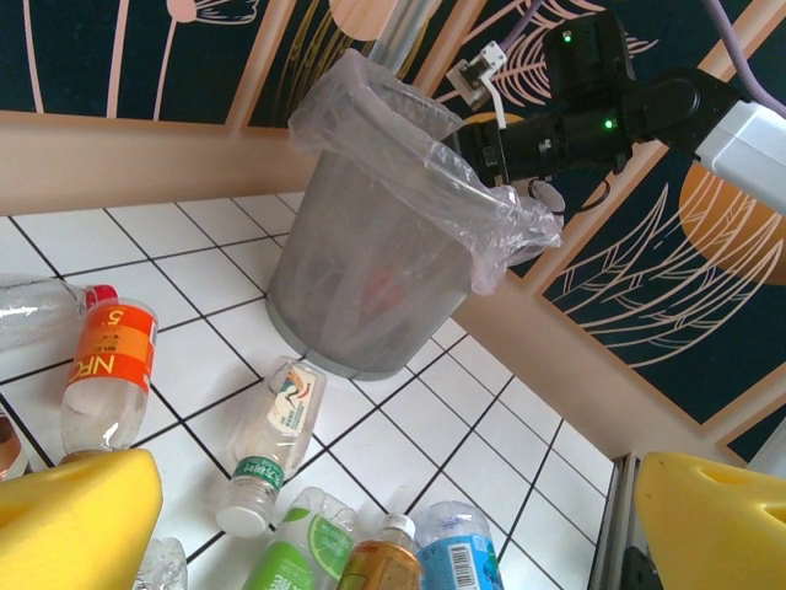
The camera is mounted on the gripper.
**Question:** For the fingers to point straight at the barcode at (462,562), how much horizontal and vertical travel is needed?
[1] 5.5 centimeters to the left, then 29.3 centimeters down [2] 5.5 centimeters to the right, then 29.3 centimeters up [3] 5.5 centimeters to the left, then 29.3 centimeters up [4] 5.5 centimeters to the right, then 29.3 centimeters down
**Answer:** [4]

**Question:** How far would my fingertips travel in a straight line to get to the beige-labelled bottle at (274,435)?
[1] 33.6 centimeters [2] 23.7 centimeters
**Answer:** [1]

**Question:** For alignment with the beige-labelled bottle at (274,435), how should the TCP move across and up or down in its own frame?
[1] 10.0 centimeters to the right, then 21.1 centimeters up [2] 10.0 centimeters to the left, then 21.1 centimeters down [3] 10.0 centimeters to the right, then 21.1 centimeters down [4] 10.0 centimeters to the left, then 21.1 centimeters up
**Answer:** [2]

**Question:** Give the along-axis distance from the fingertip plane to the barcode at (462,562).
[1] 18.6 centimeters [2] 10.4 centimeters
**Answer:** [1]

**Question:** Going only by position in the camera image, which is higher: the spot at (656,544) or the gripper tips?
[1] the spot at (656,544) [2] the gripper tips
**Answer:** [2]

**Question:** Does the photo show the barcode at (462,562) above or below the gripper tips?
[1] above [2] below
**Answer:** [2]

